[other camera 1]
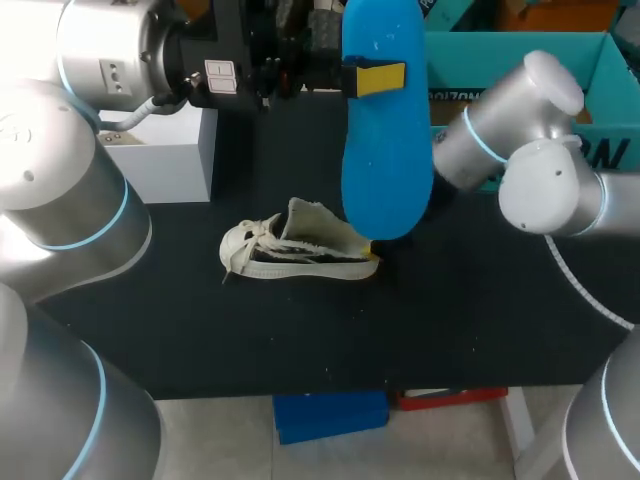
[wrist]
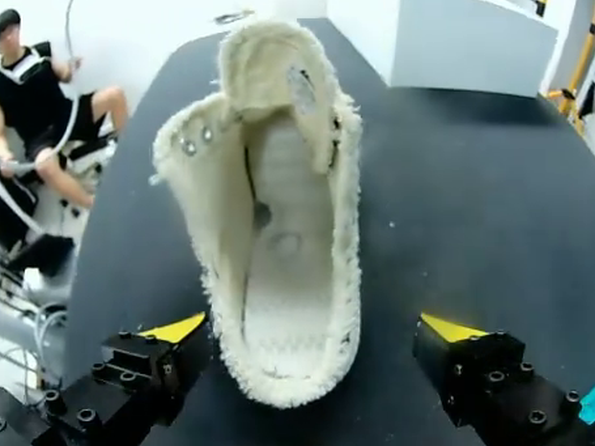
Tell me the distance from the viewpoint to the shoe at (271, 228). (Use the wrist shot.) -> Approx. 0.188m.
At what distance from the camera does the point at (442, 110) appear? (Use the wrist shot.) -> Approx. 0.271m.
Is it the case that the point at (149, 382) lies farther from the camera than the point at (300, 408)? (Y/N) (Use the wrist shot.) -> N.
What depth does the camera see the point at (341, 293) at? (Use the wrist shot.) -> Approx. 0.125m.
